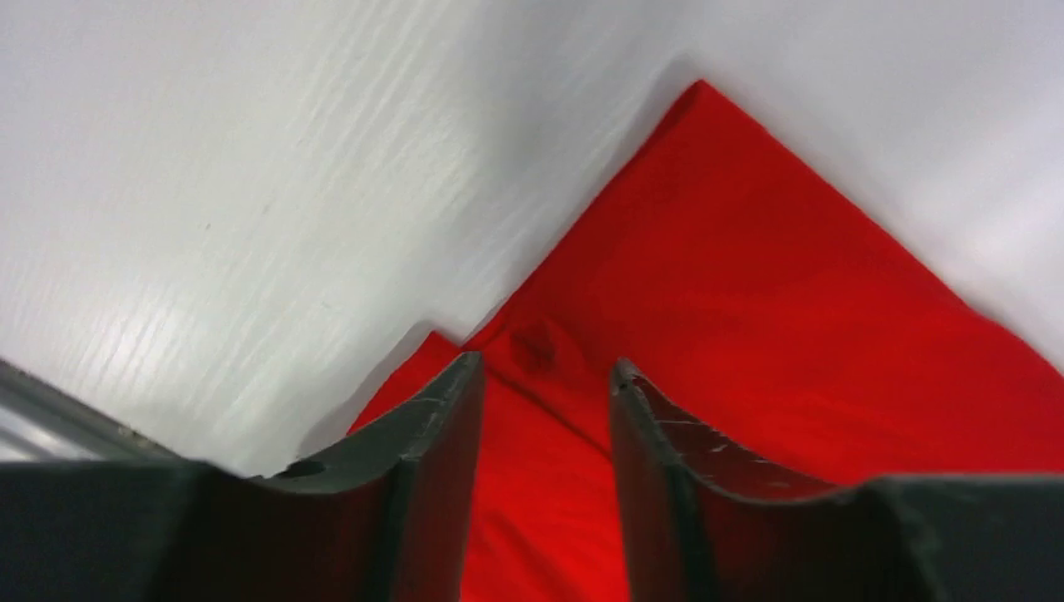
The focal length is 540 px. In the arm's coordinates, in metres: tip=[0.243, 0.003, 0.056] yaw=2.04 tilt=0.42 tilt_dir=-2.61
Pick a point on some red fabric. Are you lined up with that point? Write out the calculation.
Red fabric: pixel (722, 275)
Where the gripper would land: (545, 301)
Offset right in the image ≈ 0.059 m
Offset up in the image ≈ 0.013 m
Image right, in the arm's axes = (cos(yaw), sin(yaw)) = (cos(2.04), sin(2.04)) = (-0.452, 0.892)
Image up, in the arm's axes = (-sin(yaw), cos(yaw)) = (-0.892, -0.452)
Move = offset right × image right + offset up × image up = 0.059 × (-0.452, 0.892) + 0.013 × (-0.892, -0.452) = (-0.038, 0.047) m
Goal = tip + move = (0.243, 0.003) + (-0.038, 0.047) = (0.205, 0.050) m
Distance to move = √((-0.038)² + 0.047²) = 0.060 m
Lined up (within 0.02 m)? 0.060 ≥ 0.02, so no
